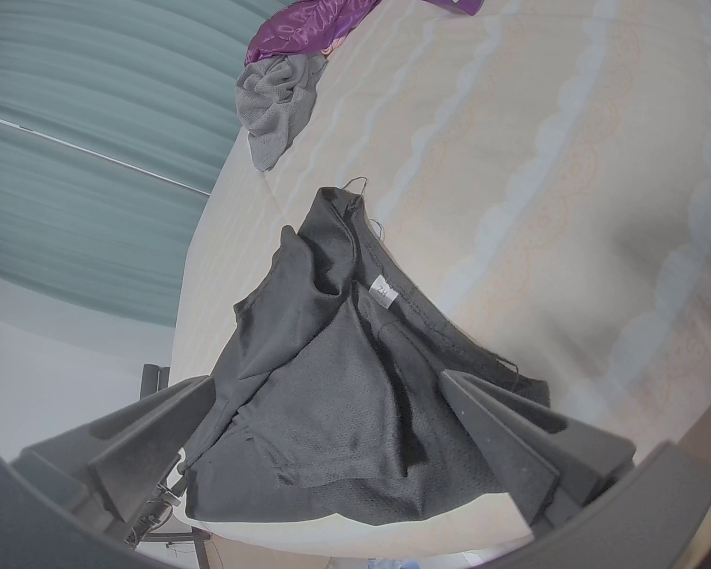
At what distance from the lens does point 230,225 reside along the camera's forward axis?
1.674ft

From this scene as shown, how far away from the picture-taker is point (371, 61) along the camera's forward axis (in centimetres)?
22.0

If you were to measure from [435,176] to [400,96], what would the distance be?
0.099 metres

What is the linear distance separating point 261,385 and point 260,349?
0.115ft

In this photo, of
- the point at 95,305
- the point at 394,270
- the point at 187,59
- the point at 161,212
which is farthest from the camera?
the point at 95,305

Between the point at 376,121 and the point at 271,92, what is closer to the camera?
the point at 376,121

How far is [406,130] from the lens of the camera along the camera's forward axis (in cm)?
16.3

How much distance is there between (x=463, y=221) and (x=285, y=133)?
1.022 feet

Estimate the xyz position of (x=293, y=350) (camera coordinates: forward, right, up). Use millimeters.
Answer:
(182, -46, -51)

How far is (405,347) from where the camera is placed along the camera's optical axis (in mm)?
121

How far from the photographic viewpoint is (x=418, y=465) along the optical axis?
0.100 meters

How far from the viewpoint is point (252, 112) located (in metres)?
0.313

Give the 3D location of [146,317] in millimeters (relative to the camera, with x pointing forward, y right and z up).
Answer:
(1966, -2111, -392)

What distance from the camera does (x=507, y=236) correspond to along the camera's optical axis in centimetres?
10.4

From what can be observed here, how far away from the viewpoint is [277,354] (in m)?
0.194

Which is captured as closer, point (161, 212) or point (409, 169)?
point (409, 169)

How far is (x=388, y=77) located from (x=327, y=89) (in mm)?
153

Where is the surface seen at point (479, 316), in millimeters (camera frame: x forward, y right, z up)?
(109, 57, -15)

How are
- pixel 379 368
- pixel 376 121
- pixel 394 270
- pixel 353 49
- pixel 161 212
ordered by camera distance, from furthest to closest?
1. pixel 161 212
2. pixel 353 49
3. pixel 376 121
4. pixel 394 270
5. pixel 379 368

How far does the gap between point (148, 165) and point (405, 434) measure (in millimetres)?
1884

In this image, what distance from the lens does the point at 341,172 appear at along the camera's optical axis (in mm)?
215

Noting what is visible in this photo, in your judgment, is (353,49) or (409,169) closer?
(409,169)

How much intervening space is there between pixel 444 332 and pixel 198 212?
6.260 feet
